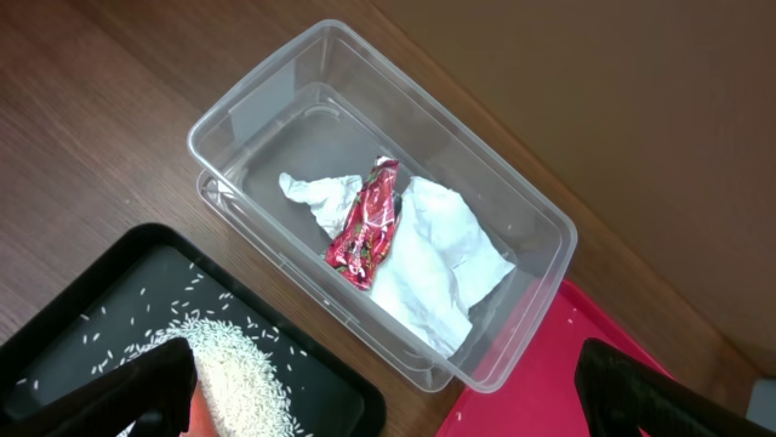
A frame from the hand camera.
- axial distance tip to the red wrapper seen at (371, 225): 10.6in
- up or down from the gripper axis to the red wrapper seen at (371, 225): Down
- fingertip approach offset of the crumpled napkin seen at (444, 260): 11.0in
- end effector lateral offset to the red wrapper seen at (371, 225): Left: 0.6in
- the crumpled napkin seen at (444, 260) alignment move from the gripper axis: Right: 2.3in / down: 5.8in
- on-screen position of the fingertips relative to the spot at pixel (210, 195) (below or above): Below
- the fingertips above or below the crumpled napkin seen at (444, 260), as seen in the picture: Below
